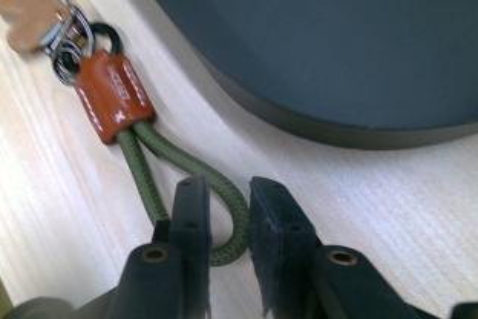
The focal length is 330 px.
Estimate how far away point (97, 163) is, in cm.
14.2
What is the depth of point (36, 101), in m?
0.154
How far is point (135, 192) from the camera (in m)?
0.136
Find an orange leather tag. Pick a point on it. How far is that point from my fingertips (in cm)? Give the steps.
Where the fingertips would meet: pixel (224, 203), depth ≈ 11.2 cm
Orange leather tag: pixel (114, 98), depth ≈ 13.6 cm
Ahead = object depth - fingertip depth = 13.6 - 11.2 = 2.4 cm
Right of the fingertips ≈ -4.3 cm
Down from the fingertips ≈ -4.1 cm
Distance = √(ahead² + right² + down²) = √(2.4² + (-4.3)² + (-4.1)²) = 6.4 cm
